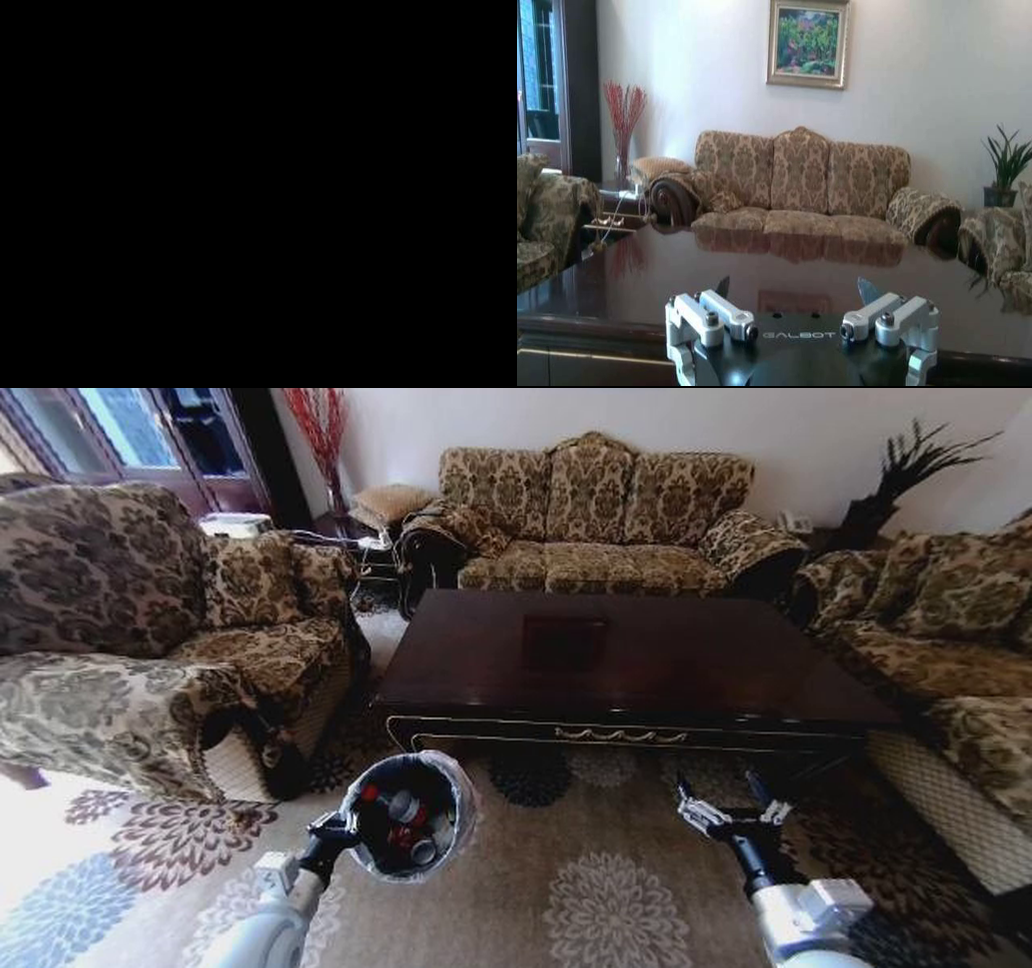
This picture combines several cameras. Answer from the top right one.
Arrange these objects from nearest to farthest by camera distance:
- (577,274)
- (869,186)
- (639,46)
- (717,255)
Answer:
1. (577,274)
2. (717,255)
3. (869,186)
4. (639,46)

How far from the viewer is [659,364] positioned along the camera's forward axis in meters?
0.753

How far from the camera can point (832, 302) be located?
35.40 inches

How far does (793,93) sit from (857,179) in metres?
0.935

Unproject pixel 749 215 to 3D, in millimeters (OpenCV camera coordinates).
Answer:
(-217, 102, 2031)

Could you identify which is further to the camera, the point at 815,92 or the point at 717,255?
the point at 815,92

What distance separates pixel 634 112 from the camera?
2.724 metres

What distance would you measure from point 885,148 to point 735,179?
1.433 meters

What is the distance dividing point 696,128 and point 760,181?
905mm

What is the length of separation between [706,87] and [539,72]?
1529mm

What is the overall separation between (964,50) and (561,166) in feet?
13.231

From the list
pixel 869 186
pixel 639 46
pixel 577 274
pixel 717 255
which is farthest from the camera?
pixel 639 46

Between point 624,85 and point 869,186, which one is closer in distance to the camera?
point 869,186

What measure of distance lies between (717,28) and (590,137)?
156.9 centimetres

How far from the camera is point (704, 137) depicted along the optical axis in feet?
8.289

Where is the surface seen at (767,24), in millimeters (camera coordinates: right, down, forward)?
(-98, -1343, 2669)

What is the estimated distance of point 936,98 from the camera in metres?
2.654

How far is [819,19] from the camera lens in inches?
103.63

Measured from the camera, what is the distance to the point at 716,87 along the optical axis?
2.755 meters

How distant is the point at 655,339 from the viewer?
2.378 ft

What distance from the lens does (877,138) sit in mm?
2709

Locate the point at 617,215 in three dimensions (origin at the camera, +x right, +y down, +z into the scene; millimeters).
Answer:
(-1283, 105, 2084)
